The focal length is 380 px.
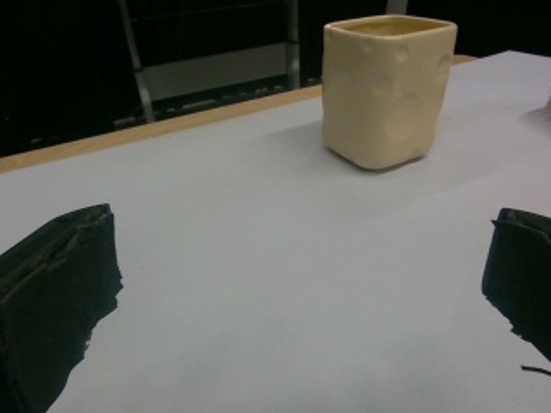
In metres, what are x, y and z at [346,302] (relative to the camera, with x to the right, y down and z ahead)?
(0.041, 0.055, 0.214)

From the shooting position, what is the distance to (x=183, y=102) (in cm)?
174.9

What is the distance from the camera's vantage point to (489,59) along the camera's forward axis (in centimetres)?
59.6

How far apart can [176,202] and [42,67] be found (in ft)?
5.056

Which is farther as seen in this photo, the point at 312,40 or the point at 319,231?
the point at 312,40

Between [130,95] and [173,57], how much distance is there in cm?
27.4

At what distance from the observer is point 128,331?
0.202 metres

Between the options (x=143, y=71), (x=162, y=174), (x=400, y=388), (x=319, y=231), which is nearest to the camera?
(x=400, y=388)

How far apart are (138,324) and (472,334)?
0.178m

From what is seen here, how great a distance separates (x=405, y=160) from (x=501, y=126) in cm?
14.5

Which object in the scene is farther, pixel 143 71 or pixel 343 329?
pixel 143 71

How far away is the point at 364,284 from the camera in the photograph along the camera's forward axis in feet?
0.736

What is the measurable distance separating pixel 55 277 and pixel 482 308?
212 millimetres

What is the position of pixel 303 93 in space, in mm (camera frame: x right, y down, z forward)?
(42, -170, 566)

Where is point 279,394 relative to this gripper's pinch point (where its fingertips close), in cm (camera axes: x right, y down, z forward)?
(-0.4, 7.9, 5.8)

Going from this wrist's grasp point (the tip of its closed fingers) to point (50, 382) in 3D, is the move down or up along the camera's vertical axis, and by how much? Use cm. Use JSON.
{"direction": "down", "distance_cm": 2.5}

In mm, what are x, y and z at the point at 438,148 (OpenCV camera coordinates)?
(155, -55, 362)

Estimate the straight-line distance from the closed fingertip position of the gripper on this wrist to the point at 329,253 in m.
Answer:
0.139

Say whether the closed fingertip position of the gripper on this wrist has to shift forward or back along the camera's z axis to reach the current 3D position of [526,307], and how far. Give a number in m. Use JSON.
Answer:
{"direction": "back", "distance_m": 0.034}

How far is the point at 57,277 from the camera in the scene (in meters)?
0.067

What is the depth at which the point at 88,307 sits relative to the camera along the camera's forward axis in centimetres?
7.8

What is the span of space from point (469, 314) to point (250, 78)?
70.30 inches

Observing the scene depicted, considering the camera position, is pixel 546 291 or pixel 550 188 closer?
pixel 546 291

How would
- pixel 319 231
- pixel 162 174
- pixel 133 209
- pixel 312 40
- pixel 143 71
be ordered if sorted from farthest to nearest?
1. pixel 312 40
2. pixel 143 71
3. pixel 162 174
4. pixel 133 209
5. pixel 319 231

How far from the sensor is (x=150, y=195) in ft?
1.035

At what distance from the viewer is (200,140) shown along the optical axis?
1.326 ft

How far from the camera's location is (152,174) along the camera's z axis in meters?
0.343
